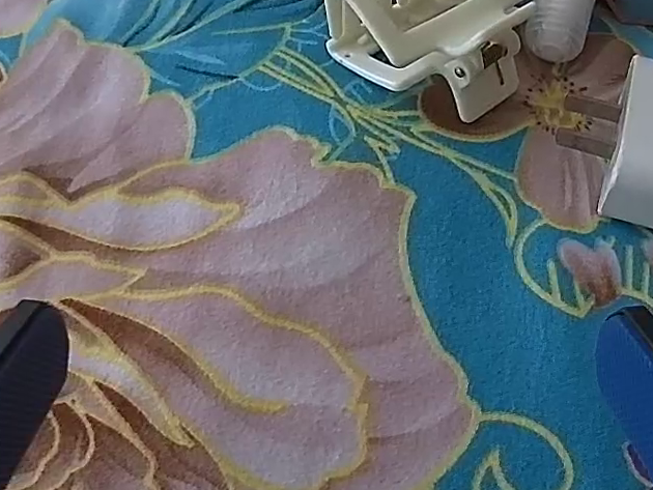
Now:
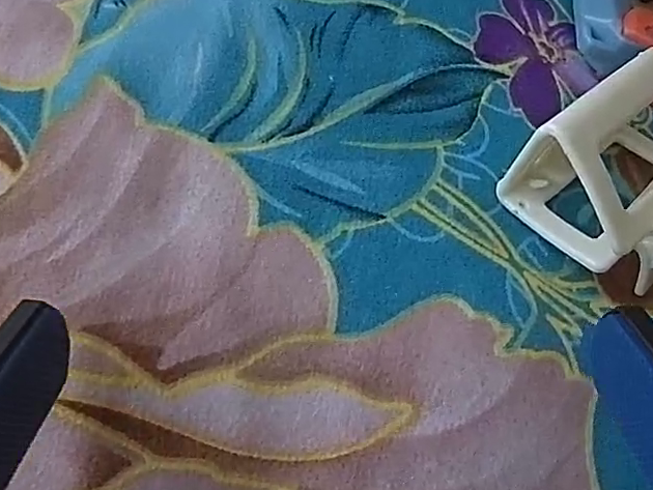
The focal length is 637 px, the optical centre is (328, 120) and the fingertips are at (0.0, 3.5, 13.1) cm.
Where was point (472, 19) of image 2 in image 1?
out of view
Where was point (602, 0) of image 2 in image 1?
out of view
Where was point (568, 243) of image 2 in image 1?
[376, 75]
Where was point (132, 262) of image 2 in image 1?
[60, 127]
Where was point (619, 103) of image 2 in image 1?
out of view
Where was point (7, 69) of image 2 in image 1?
[0, 26]
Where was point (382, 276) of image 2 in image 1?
[230, 117]
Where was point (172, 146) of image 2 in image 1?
[99, 54]
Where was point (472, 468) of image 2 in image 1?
[282, 255]
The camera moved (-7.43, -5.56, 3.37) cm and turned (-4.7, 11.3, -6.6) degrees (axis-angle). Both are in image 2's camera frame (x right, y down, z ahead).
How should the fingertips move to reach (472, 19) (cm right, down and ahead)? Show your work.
Match in image 1: out of view, so can't triangulate
Depth by eye ≈ 18.1 cm
Right of the camera ≈ 4.2 cm
Down from the camera ≈ -3.0 cm
Offset = (right, down, depth) - fingertips = (4.2, -3.0, 18.1) - (0.0, 3.5, 13.1) = (4.2, -6.5, 5.0) cm
Between the fingers? no
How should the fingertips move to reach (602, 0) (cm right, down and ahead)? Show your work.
Match in image 1: out of view, so can't triangulate
Depth by eye ≈ 17.5 cm
Right of the camera ≈ 8.2 cm
Down from the camera ≈ -3.6 cm
Offset = (right, down, depth) - fingertips = (8.2, -3.6, 17.5) - (0.0, 3.5, 13.1) = (8.2, -7.1, 4.4) cm
Between the fingers? no
